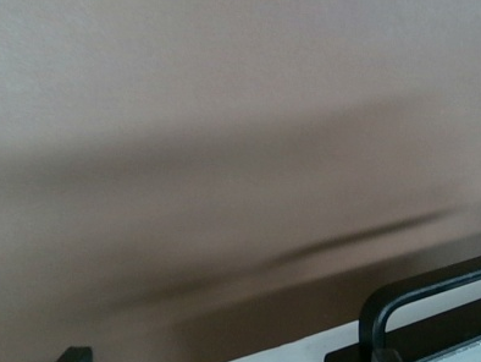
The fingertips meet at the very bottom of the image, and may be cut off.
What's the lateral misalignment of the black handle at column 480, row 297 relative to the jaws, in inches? right: 5.2
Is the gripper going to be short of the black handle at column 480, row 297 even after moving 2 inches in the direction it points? yes
